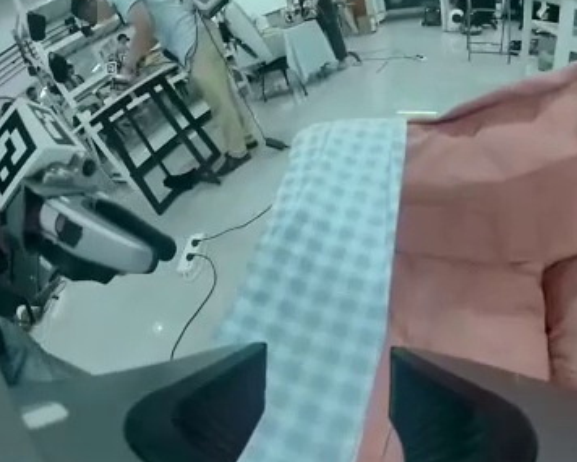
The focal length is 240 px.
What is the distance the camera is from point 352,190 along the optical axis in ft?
0.783

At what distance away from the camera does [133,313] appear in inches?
44.77

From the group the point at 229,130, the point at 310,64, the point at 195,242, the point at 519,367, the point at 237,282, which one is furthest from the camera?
the point at 310,64

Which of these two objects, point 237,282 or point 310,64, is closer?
point 237,282

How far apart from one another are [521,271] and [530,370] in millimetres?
129

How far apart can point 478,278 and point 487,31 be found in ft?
17.145

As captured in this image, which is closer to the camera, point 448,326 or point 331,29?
point 448,326

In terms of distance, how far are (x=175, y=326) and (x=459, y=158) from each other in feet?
3.705

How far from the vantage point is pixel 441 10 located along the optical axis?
115.42 inches

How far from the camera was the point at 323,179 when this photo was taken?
0.854ft

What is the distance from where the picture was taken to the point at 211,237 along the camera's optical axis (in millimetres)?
1279

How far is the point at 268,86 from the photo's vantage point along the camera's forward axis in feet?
9.652

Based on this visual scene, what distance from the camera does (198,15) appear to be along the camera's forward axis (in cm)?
109.1

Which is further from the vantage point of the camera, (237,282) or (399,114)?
(399,114)

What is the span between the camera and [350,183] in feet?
0.800

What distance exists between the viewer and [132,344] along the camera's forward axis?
1023mm

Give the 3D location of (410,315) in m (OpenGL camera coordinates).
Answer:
(0.164, -0.117, -0.296)

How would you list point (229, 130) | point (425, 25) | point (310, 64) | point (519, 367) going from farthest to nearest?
point (425, 25)
point (310, 64)
point (229, 130)
point (519, 367)

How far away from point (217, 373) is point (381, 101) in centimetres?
207.7

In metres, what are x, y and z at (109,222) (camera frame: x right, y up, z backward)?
(-0.157, 0.006, -0.196)

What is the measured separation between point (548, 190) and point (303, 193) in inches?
10.58

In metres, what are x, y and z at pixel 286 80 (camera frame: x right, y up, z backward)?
(-0.079, 1.901, -2.814)

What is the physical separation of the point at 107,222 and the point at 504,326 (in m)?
0.443
